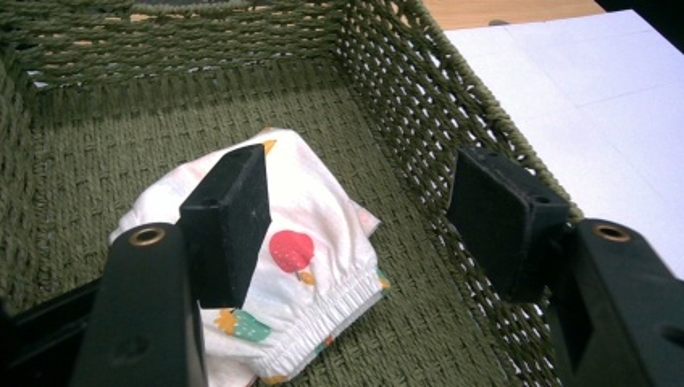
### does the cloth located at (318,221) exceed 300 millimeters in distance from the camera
no

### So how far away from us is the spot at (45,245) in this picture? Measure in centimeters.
21.1 centimeters

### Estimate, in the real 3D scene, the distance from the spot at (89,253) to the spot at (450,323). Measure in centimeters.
23.6 centimeters

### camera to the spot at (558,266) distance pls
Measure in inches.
3.0 inches

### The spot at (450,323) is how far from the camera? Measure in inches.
9.3 inches

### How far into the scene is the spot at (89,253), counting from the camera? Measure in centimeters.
21.4 centimeters

